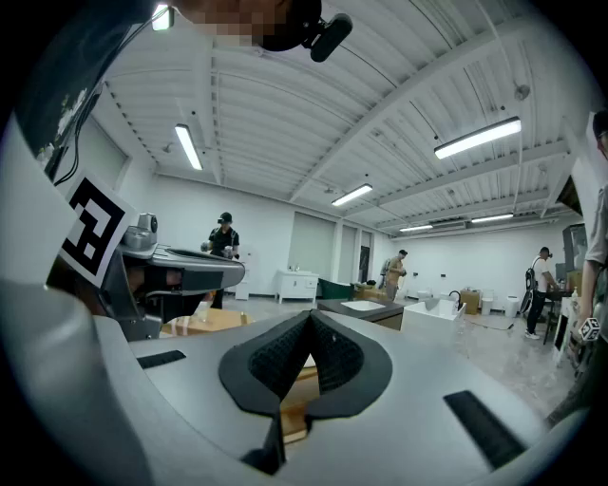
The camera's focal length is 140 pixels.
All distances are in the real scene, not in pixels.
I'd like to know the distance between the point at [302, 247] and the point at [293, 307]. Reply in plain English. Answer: Close to 5.5 feet.
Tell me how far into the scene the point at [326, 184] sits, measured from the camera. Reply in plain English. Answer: Its depth is about 9.1 feet.
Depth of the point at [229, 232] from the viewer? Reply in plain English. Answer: 6.4 feet.
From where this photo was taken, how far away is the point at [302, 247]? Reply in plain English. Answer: 13.4 feet from the camera.
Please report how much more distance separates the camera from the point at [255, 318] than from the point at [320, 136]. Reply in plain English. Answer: About 1.5 feet.
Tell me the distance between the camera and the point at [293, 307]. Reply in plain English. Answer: I'd estimate 10.1 feet.
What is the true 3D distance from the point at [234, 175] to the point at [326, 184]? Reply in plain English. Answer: Roughly 7.0 feet in a straight line.
